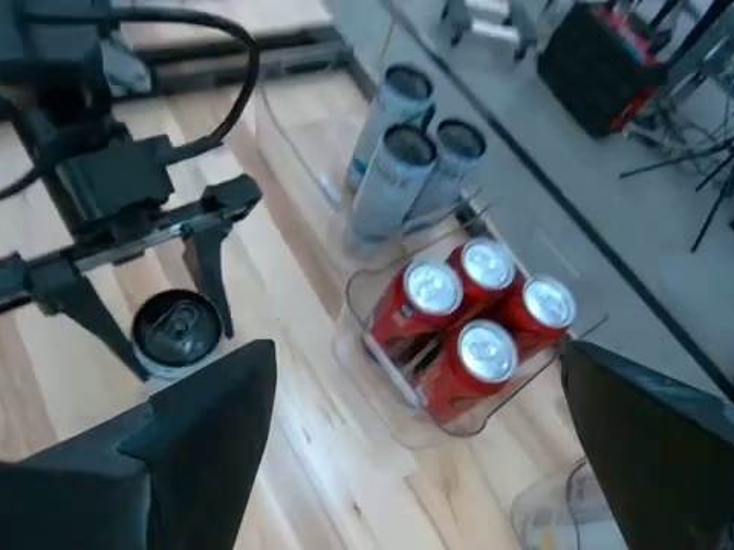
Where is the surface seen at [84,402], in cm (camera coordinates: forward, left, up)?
(41.8, 23.8, -10.8)

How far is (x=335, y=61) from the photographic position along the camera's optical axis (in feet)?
2.408

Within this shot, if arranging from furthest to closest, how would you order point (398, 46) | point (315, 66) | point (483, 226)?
point (398, 46) → point (315, 66) → point (483, 226)

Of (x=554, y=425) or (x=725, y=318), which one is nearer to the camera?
(x=554, y=425)

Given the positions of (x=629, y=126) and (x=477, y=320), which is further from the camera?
(x=629, y=126)

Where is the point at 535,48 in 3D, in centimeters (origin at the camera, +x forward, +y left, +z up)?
(264.7, -91.1, 122.3)

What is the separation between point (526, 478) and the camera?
49.7 cm

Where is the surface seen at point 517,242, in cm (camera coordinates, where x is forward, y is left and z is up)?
(64.2, -19.6, 4.3)

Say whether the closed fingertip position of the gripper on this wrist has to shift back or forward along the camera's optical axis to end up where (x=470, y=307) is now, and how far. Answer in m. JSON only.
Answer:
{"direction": "forward", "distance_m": 0.334}

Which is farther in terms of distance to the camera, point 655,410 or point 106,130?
point 106,130

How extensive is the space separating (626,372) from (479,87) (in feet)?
8.172

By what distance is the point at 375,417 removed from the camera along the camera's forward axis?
0.485m

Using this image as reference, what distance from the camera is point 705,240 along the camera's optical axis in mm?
2255

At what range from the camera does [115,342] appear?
299mm

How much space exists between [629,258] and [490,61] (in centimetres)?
121.2

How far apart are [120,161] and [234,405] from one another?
23.8 cm

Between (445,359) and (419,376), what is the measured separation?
5.5 centimetres

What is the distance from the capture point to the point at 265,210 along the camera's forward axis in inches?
22.49

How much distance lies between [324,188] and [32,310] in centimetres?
32.9

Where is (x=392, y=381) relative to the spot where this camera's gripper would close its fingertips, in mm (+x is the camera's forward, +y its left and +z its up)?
(395, -13, -89)

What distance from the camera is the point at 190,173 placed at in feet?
1.858

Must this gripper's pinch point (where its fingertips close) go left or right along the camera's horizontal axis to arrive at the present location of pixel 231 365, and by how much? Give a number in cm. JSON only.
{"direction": "left", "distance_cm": 3.7}

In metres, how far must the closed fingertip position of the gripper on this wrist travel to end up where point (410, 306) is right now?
0.310

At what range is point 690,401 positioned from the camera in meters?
0.075

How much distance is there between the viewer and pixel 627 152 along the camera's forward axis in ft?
7.998

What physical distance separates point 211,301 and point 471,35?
2.647m

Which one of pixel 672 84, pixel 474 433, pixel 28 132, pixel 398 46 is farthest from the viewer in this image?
pixel 672 84
